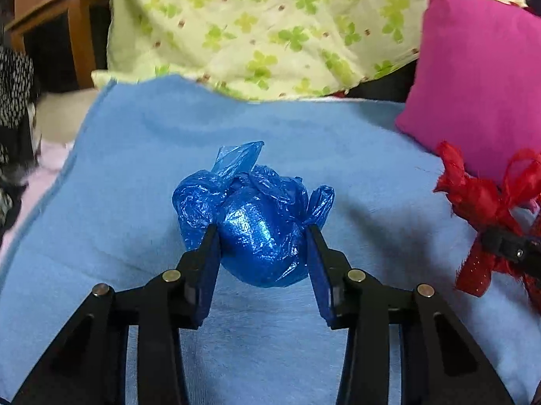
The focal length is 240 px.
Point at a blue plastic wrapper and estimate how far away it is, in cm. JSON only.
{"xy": [261, 212], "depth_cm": 11.7}
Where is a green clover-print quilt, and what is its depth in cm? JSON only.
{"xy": [261, 0], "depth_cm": 69.1}
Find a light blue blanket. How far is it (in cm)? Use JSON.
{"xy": [264, 349], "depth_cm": 15.7}
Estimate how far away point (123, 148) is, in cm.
39.6
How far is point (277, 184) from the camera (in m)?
0.142
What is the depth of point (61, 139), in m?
0.440
